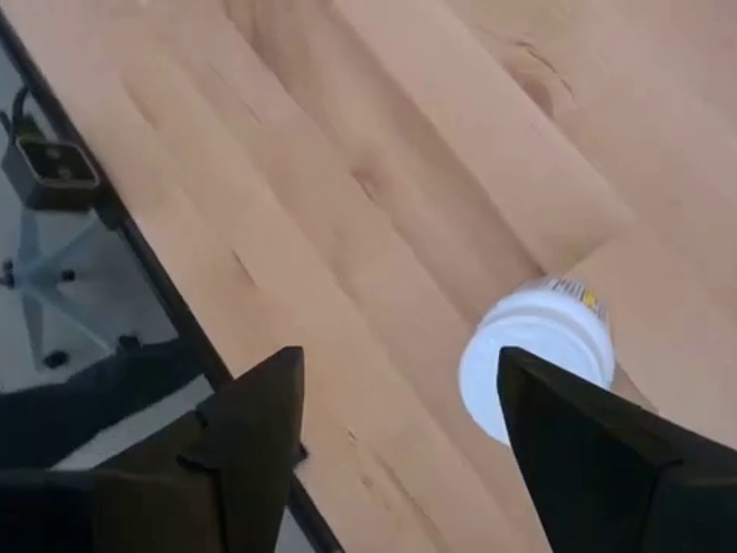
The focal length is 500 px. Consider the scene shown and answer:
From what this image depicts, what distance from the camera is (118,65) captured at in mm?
348

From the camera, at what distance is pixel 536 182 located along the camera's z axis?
0.776 ft

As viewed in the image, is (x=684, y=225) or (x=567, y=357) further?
(x=684, y=225)

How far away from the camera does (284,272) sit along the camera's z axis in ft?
0.994

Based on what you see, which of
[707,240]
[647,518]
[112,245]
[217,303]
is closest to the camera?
[647,518]

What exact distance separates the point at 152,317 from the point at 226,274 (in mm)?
79

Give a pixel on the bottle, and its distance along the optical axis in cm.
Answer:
(536,327), 15.0 cm

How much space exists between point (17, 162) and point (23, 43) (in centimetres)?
14.0

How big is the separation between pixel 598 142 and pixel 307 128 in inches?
6.03

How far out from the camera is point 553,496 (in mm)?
84

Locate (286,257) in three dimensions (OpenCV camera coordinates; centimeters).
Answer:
(-5.0, -1.2, 30.1)

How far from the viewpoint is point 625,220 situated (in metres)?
0.222

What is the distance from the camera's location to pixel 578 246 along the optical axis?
9.11 inches

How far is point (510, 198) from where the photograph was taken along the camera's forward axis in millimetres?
242

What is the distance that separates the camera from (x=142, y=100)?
34.2 centimetres

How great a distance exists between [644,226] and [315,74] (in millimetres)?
187

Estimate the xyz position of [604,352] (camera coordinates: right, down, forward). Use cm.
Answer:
(7.6, 2.4, 16.1)

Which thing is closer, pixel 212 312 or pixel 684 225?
pixel 684 225
